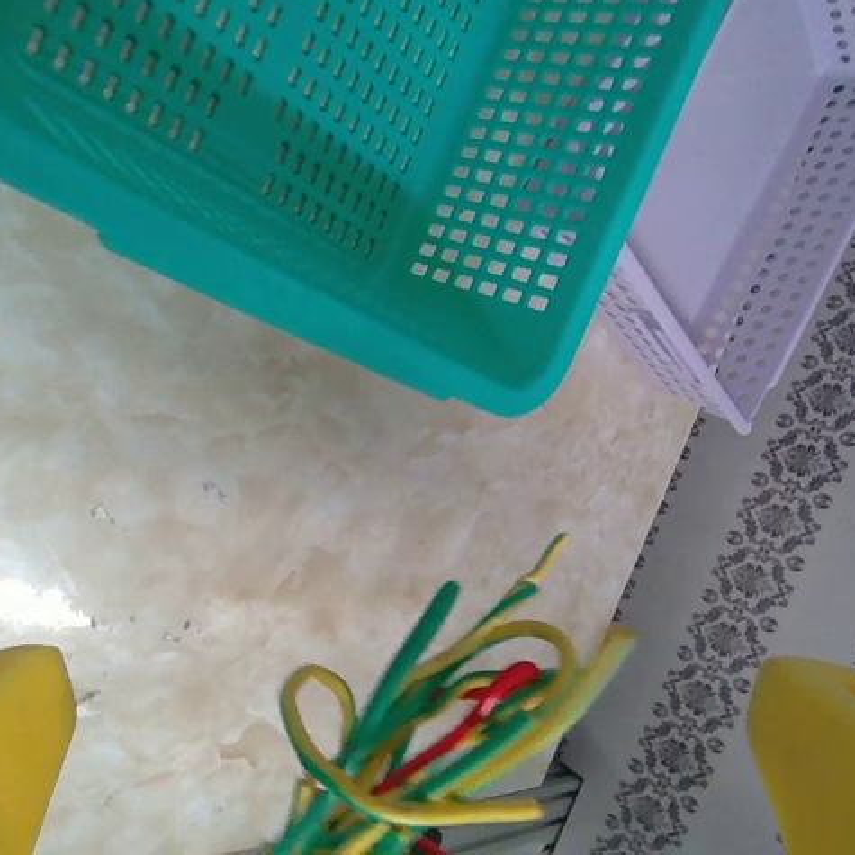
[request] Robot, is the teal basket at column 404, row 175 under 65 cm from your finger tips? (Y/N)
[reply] Y
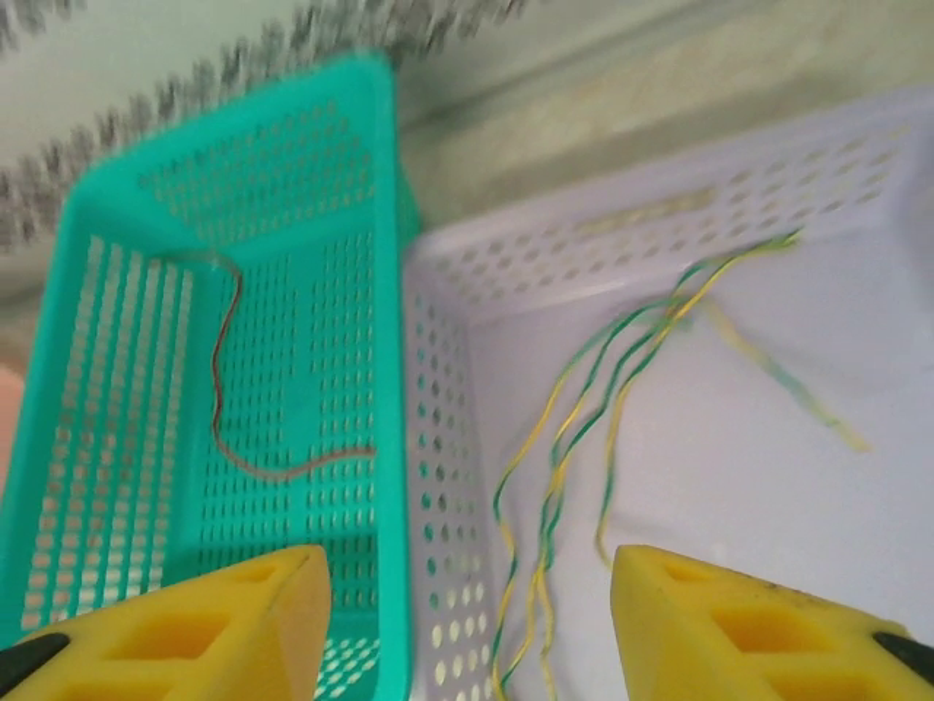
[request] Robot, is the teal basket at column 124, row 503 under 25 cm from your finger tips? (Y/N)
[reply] N
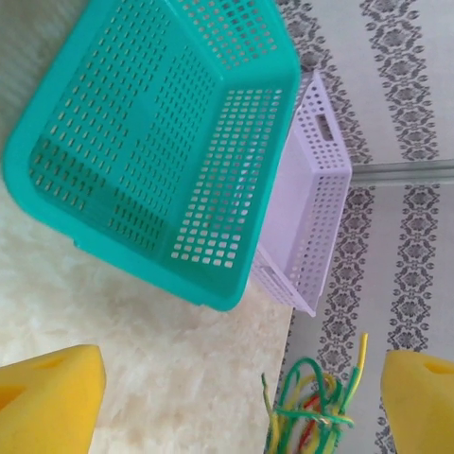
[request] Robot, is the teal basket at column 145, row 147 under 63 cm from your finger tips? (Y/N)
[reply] Y
